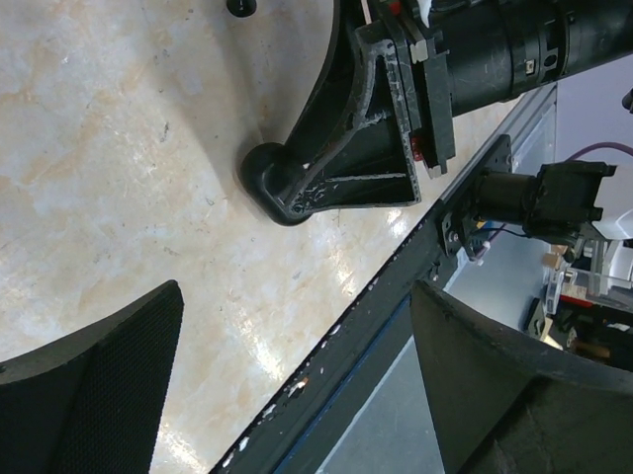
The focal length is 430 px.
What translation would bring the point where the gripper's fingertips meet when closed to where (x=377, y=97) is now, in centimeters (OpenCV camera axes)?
(3.5, -8.4, 4.9)

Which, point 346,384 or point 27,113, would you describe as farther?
point 346,384

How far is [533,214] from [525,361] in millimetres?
446

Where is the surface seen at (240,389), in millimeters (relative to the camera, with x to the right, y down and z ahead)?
(-58, 117, 323)

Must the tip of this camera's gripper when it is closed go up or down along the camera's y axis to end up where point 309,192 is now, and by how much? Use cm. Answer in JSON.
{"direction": "up", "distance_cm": 4.6}

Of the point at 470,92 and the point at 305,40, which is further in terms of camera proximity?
the point at 305,40

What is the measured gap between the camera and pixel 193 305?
27.3 cm

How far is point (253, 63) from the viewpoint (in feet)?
0.875

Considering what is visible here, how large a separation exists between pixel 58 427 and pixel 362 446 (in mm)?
466

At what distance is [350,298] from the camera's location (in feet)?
1.338

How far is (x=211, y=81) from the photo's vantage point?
24.8 centimetres

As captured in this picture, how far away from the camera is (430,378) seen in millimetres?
129

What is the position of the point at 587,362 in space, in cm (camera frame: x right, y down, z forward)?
(5.5, 2.6, 8.9)

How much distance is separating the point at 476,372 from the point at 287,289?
247 millimetres

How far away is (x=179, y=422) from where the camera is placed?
11.24 inches

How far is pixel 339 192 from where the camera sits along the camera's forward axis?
0.833ft

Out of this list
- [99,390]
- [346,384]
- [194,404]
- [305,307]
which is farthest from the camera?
[346,384]

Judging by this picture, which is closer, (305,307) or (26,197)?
(26,197)

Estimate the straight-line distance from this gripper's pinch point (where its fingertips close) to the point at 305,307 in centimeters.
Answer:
21.5

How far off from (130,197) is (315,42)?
17.1cm

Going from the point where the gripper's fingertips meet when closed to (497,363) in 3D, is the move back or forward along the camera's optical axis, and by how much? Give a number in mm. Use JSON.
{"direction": "back", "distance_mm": 60}

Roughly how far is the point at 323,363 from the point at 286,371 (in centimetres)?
4.8

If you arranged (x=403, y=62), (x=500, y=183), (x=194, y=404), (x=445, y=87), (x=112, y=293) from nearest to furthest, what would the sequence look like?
1. (x=403, y=62)
2. (x=445, y=87)
3. (x=112, y=293)
4. (x=194, y=404)
5. (x=500, y=183)

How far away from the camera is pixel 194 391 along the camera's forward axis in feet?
0.950

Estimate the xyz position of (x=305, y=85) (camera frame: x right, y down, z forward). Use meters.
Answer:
(-0.008, -0.108, 0.304)

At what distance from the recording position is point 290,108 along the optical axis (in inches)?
11.76

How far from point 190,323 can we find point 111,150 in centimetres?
12.0
